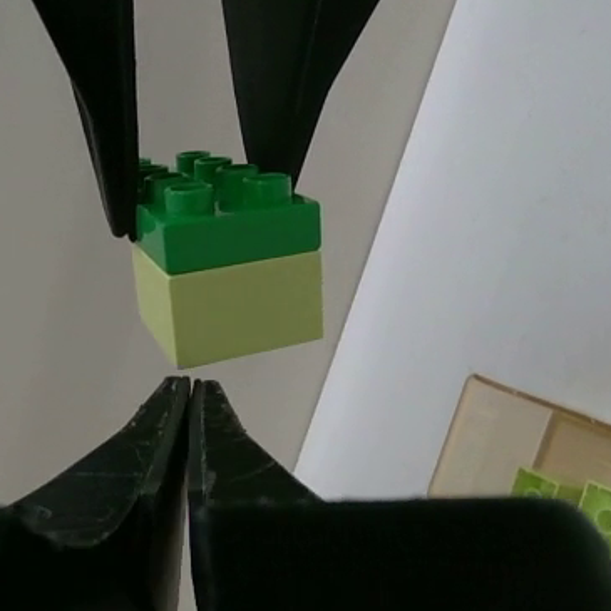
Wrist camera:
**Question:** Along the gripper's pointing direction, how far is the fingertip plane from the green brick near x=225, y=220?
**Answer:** 0.8 cm

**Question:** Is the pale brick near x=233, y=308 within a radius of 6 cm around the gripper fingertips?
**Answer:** yes

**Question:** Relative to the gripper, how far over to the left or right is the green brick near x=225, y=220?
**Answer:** 0.8 cm right

